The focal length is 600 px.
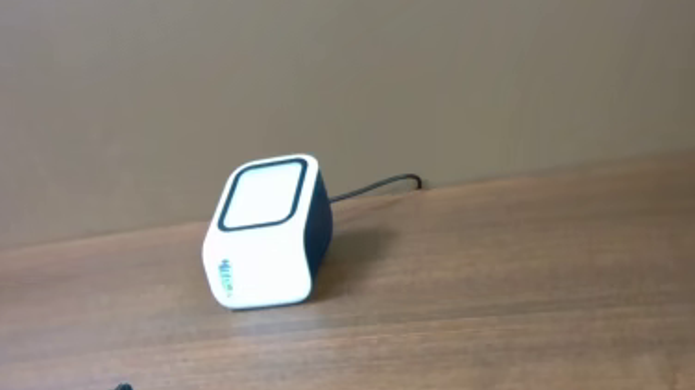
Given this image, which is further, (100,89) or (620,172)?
(100,89)

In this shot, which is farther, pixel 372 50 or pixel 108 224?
pixel 108 224

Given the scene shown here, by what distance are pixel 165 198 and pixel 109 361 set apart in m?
0.263

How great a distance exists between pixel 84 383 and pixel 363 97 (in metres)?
0.353

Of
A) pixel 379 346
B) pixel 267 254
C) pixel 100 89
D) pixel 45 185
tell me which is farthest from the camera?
pixel 45 185

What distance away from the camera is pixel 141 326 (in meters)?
0.546

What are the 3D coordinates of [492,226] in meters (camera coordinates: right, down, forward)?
(0.133, 0.029, 0.534)

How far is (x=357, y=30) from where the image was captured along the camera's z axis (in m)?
0.589

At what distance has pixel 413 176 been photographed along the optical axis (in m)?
0.646

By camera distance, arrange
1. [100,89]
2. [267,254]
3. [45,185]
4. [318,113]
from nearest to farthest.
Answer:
1. [267,254]
2. [318,113]
3. [100,89]
4. [45,185]

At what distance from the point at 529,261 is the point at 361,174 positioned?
0.808 feet

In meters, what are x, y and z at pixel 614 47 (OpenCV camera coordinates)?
(0.250, -0.139, 0.534)

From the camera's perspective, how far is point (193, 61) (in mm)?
647

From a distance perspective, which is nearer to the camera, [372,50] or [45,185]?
[372,50]

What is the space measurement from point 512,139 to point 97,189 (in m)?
0.488

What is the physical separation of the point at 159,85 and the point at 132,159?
102 mm

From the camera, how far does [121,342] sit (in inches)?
20.86

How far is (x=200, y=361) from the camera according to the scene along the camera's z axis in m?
0.472

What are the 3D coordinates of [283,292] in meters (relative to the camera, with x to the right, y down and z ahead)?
(-0.050, 0.080, 0.502)

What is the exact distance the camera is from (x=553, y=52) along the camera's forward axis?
0.551m

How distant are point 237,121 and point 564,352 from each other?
43.3cm

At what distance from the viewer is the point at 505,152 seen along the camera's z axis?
608 millimetres

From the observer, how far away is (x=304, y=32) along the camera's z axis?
1.981 ft
